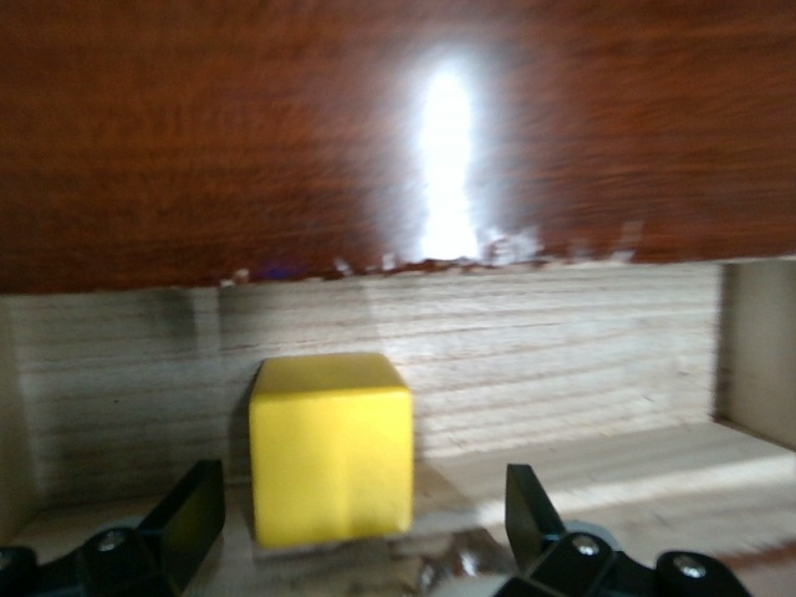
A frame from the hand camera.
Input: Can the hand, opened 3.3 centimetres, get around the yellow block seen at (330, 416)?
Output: No.
